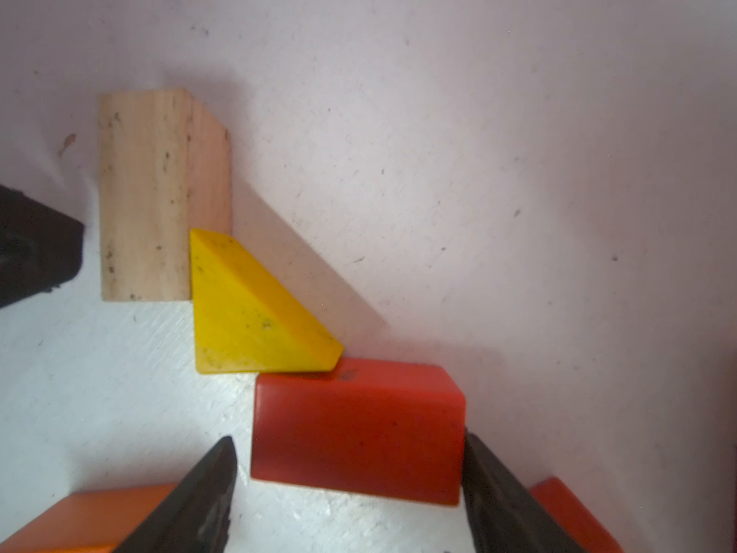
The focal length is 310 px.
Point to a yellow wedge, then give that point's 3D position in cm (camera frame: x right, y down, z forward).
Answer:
(248,316), at (-3.5, 1.1, 8.9)

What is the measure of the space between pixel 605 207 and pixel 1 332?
233mm

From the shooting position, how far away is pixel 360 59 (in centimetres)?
11.1

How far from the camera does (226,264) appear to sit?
91 millimetres

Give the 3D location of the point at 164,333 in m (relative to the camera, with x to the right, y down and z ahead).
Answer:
(-0.079, 0.020, 0.115)

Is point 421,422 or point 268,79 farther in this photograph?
point 268,79

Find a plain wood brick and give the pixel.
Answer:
[143,197]

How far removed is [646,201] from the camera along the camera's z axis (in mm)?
112

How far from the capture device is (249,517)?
0.386 feet

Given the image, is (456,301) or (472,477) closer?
(472,477)

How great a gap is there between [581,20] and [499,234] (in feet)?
0.247

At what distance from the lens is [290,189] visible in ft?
0.369

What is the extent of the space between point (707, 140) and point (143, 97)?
7.22 inches

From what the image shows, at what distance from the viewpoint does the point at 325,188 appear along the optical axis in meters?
0.112

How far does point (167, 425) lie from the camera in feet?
0.381

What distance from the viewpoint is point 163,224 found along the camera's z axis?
0.291 feet

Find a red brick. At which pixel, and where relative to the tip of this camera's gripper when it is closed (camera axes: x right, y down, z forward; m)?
[359, 431], offset (0.002, -0.010, -0.008)

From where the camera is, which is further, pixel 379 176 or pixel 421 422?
pixel 379 176

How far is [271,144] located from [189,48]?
48 millimetres

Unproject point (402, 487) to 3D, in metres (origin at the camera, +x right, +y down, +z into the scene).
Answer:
(0.009, 0.055, 0.087)
